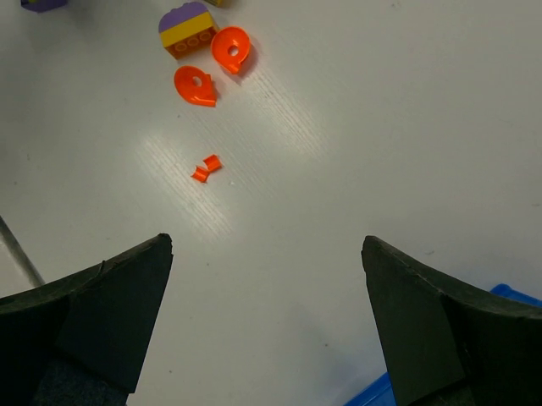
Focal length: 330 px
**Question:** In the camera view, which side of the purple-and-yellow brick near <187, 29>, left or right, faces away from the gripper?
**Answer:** Left.

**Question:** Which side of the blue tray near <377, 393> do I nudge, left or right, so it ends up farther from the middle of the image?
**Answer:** Left.

